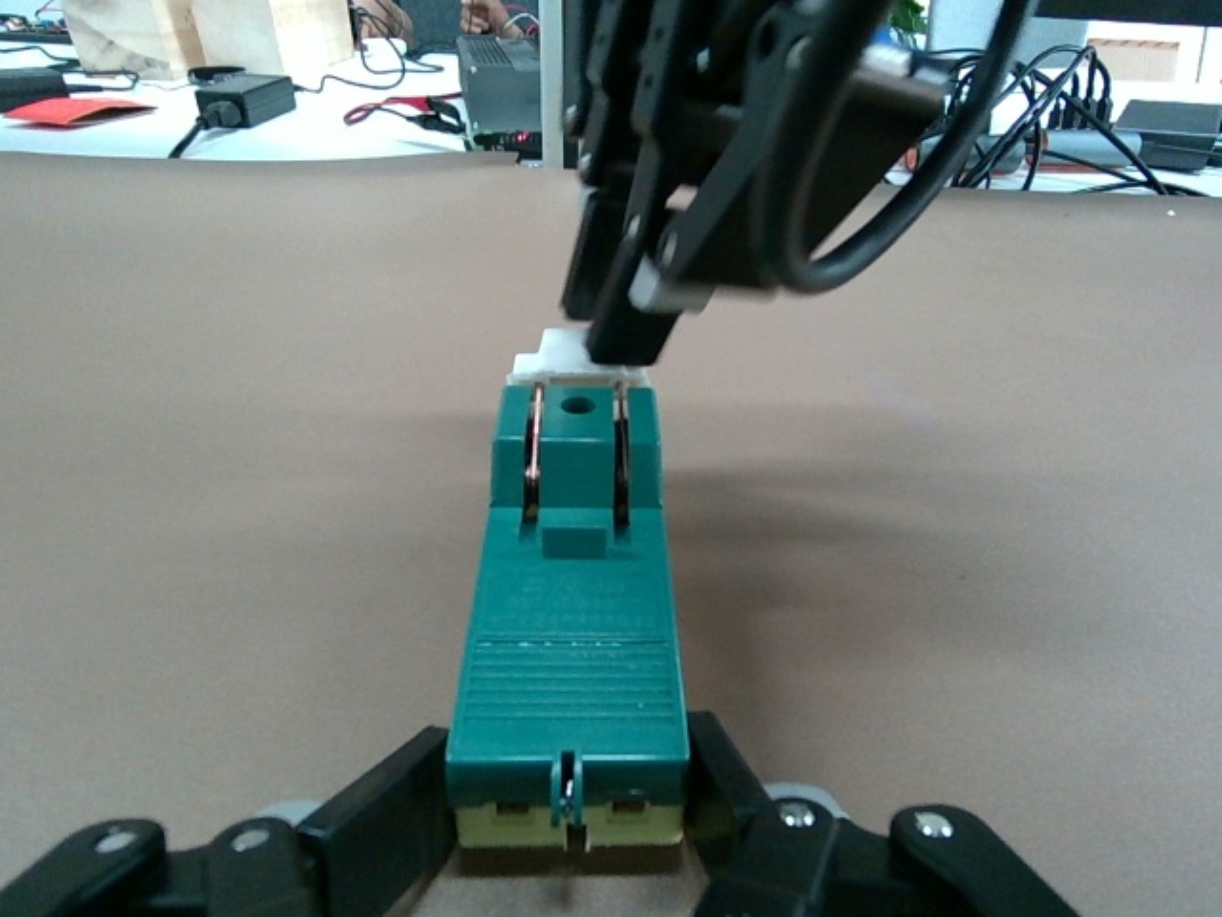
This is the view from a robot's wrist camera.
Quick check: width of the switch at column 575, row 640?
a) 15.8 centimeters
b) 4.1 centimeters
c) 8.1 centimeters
b) 4.1 centimeters
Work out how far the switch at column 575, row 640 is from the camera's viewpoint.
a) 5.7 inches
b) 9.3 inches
a) 5.7 inches
